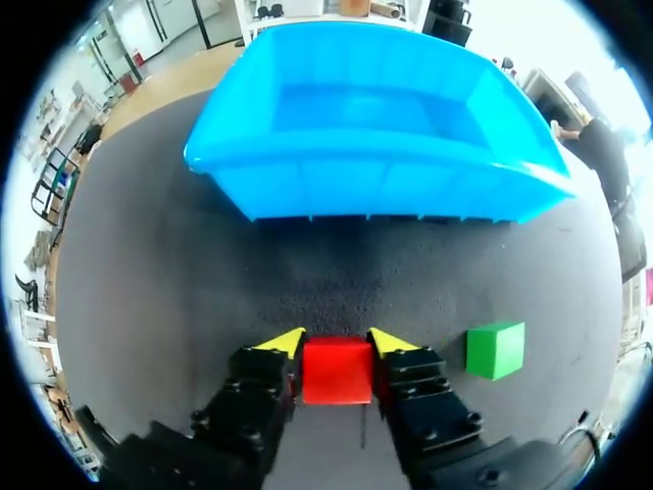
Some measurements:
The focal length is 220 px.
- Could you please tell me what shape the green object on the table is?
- The green object is shaped like a cube.
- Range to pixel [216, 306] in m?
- about 0.113 m
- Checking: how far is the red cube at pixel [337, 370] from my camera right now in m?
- about 0.083 m
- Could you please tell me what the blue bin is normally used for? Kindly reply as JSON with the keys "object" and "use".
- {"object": "blue bin", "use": "holding and storing items"}
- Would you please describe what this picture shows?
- A robot gripper with yellow fingertips holds a red block above a dark grey table, with a green block and an empty blue bin nearby and a cluttered room in the background.
